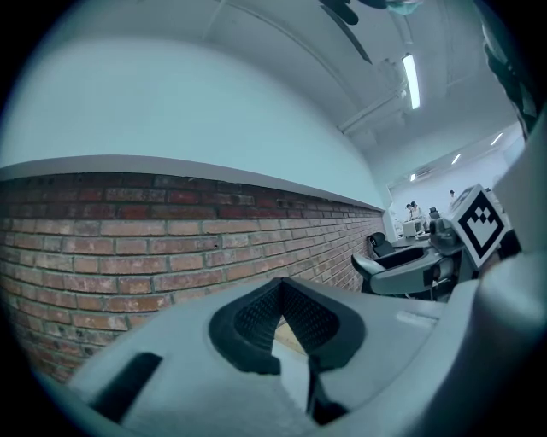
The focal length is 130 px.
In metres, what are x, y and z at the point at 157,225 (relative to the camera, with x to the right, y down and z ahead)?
(-0.386, 0.027, 0.334)

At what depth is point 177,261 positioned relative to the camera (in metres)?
0.345

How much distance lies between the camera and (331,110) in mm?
1715

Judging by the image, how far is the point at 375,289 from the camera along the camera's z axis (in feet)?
0.423

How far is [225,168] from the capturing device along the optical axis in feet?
1.306

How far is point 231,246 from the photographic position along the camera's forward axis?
1.545ft

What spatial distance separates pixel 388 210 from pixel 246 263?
3.448 m

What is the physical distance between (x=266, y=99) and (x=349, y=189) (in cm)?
97.7

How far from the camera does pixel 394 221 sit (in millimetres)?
2570

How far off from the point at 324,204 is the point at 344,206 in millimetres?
418

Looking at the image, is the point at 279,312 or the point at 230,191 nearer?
the point at 279,312

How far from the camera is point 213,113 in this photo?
1.333 feet

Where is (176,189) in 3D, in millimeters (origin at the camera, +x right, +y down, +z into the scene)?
(-361, -101, 397)

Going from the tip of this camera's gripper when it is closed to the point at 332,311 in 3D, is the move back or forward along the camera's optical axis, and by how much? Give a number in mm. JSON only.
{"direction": "back", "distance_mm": 54}

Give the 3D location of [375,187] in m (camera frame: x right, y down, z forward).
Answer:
(2.158, -0.658, 2.352)

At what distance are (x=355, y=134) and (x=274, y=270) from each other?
3127 millimetres

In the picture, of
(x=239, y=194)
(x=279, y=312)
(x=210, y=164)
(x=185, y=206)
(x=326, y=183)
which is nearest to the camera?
(x=279, y=312)

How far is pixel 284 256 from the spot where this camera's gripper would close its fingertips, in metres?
0.514

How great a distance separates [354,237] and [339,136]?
145.1 cm

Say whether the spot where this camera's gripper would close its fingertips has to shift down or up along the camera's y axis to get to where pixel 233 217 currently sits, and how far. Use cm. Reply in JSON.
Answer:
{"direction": "up", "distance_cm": 5.5}

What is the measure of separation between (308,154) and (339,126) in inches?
67.43

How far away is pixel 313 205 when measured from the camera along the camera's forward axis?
870mm

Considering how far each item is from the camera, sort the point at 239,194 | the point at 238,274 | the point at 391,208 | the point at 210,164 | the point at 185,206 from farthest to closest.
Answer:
the point at 391,208 → the point at 239,194 → the point at 238,274 → the point at 185,206 → the point at 210,164

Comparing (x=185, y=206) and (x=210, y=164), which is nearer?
(x=210, y=164)

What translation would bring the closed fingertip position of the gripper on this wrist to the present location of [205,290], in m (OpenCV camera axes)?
(-0.244, 0.193, 0.259)

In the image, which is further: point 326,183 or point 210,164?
point 326,183

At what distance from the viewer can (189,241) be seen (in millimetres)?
386
